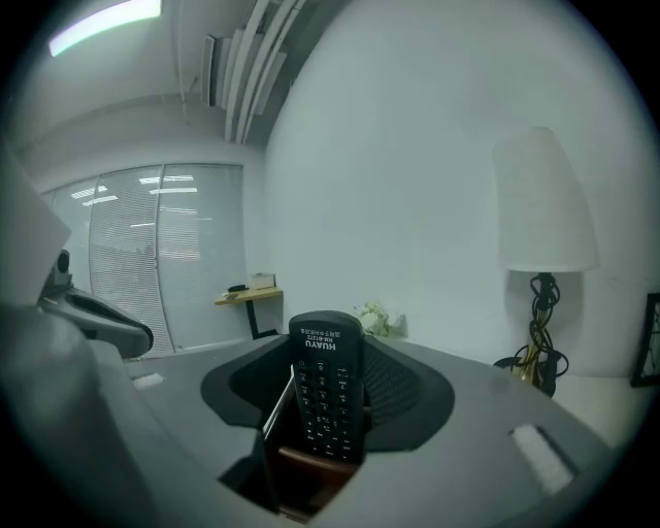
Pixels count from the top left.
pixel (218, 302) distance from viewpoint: 1168 mm
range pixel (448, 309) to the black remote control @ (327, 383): 346 mm
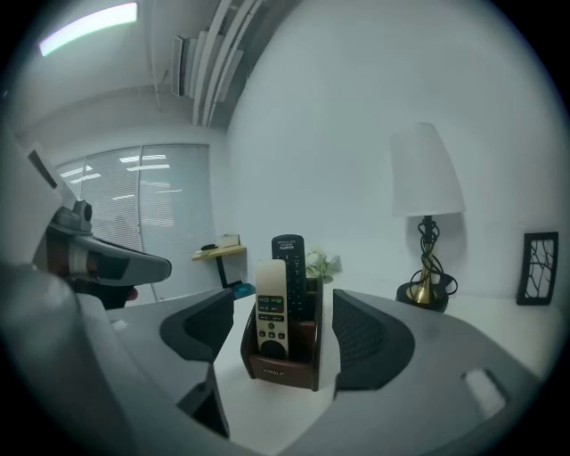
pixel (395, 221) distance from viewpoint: 317 mm
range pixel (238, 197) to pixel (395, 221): 1546 mm
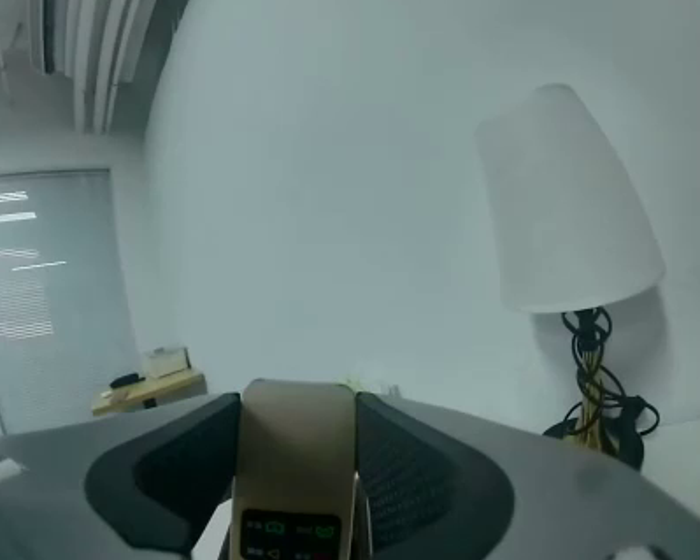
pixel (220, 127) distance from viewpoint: 737 mm
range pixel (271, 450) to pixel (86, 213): 2303 mm
